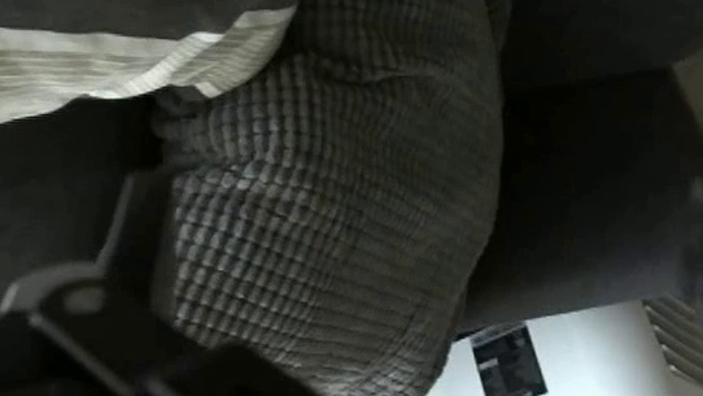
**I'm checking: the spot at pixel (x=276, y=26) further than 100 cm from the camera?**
No.

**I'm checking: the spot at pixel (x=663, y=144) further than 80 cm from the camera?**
Yes.

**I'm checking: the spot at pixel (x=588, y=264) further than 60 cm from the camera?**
Yes.

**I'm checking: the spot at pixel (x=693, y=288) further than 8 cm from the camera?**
Yes.

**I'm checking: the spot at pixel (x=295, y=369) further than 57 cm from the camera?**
Yes.

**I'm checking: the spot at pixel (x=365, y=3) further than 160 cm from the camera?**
No.

